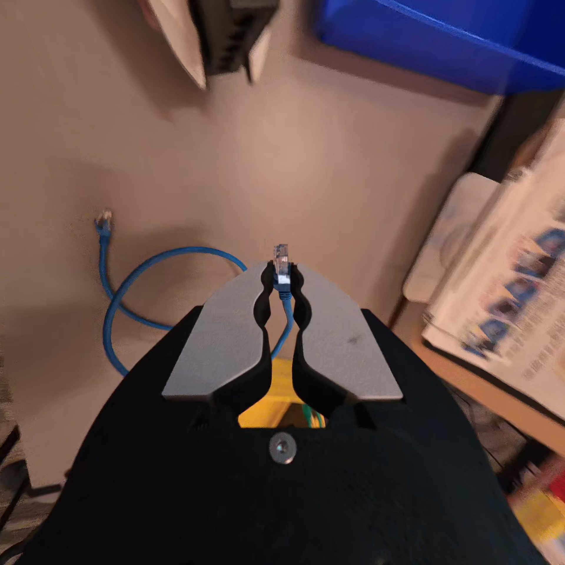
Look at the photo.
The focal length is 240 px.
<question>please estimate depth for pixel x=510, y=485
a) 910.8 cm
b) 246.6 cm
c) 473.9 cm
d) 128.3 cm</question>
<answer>d)</answer>
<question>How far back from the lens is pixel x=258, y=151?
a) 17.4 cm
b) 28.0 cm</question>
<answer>b)</answer>
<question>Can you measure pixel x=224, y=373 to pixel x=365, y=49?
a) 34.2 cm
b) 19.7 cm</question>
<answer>a)</answer>
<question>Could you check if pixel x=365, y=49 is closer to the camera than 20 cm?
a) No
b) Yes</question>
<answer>a)</answer>
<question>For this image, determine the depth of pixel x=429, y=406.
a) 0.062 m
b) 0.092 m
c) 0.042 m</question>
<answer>a)</answer>
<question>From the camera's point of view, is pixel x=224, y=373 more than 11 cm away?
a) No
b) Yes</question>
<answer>a)</answer>
